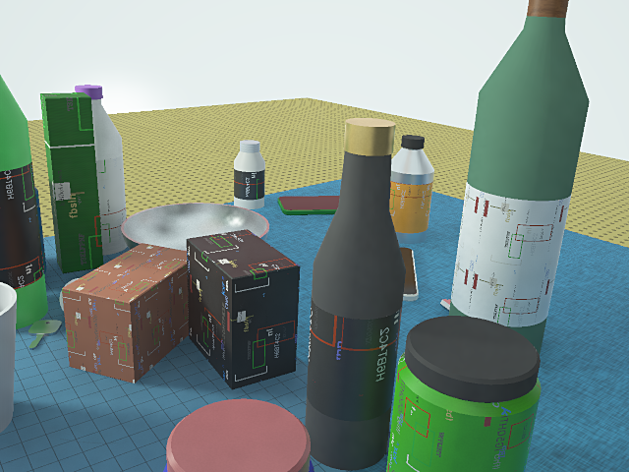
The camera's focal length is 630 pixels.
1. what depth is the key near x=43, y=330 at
The distance between the lens and the key near x=43, y=330 is 0.576 m.
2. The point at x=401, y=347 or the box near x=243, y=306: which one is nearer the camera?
In the comparison between the point at x=401, y=347 and the box near x=243, y=306, the closer to the camera is the box near x=243, y=306.
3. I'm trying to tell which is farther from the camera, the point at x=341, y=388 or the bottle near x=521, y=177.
Looking at the point at x=341, y=388 and the bottle near x=521, y=177, the one further back is the bottle near x=521, y=177.
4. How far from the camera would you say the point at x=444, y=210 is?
The depth of the point at x=444, y=210 is 0.992 m.
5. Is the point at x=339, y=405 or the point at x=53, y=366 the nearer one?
Between the point at x=339, y=405 and the point at x=53, y=366, the one closer to the camera is the point at x=339, y=405.
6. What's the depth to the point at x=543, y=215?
In this image, the depth of the point at x=543, y=215 is roughly 0.515 m.
